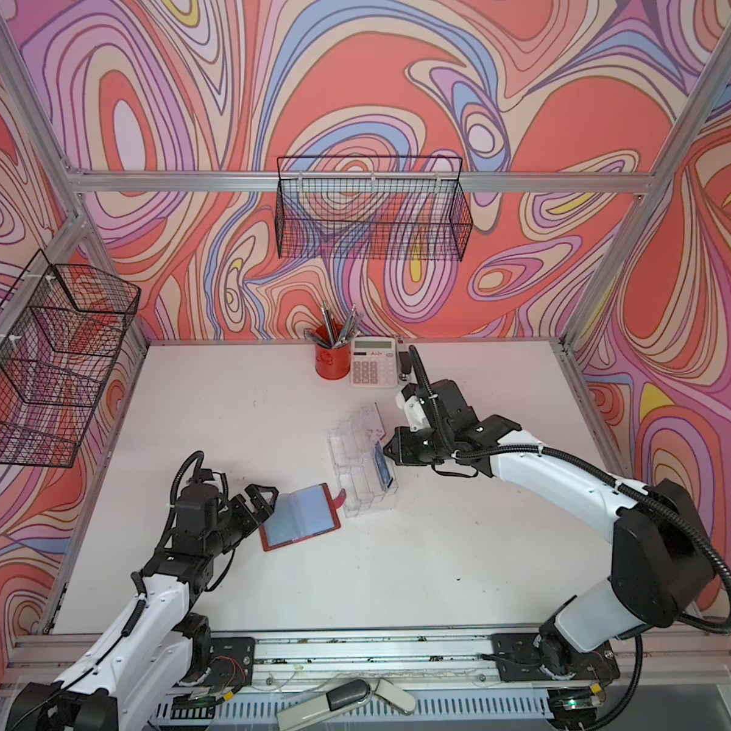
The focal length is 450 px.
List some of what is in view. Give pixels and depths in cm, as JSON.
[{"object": "white VIP card", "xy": [359, 412], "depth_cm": 97.7}, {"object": "red pen cup", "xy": [331, 363], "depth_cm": 111.5}, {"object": "white pink calculator", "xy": [374, 359], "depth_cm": 117.7}, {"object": "grey handheld device", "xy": [346, 696], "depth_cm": 66.9}]
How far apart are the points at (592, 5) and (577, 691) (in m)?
1.13
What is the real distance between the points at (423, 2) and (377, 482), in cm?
85.6
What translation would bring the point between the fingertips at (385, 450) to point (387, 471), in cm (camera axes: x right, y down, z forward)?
0.2, 3.7, -1.6
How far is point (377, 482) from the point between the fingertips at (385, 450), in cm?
7.5
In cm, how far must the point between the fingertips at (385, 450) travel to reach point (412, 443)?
11.2
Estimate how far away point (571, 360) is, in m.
1.27
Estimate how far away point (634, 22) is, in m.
0.75
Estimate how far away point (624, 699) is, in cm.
70.4
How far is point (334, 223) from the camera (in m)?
1.05
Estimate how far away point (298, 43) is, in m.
0.77
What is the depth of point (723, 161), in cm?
77.3
